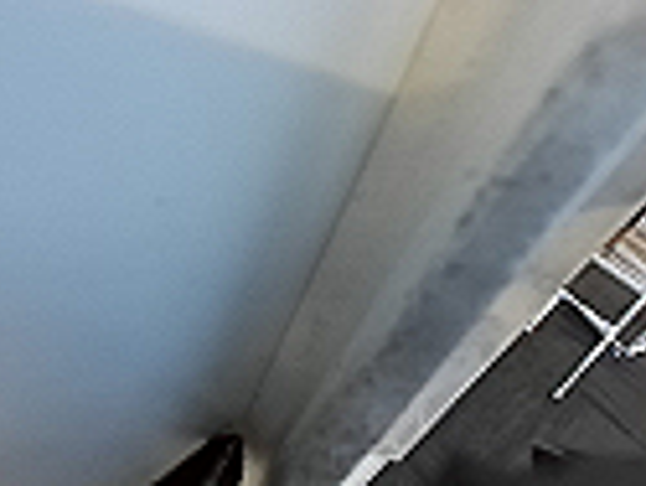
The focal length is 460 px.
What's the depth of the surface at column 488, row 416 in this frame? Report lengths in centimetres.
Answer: 136.4 cm.
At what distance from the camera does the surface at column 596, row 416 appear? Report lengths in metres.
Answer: 1.514 m.
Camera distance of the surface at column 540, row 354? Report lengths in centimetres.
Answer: 164.7 cm.
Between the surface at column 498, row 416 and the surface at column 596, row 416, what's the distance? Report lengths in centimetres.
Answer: 38.9 cm.
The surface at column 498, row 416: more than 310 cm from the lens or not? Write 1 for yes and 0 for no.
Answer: 0
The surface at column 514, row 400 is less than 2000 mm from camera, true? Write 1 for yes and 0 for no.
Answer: 1
